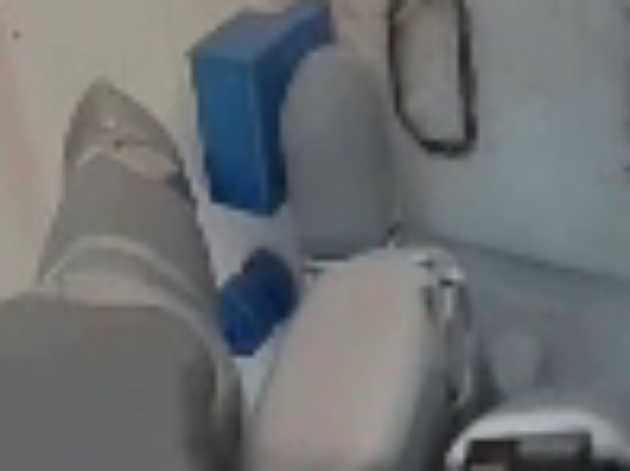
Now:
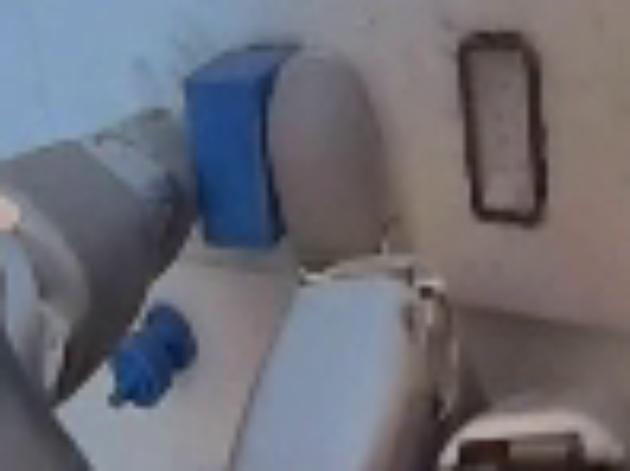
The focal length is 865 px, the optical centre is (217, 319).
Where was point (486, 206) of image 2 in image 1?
out of view
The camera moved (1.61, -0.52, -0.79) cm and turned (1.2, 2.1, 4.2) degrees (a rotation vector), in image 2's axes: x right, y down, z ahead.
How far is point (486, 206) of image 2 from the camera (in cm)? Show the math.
In image 1: out of view, so can't triangulate
Estimated depth ≈ 12.6 cm
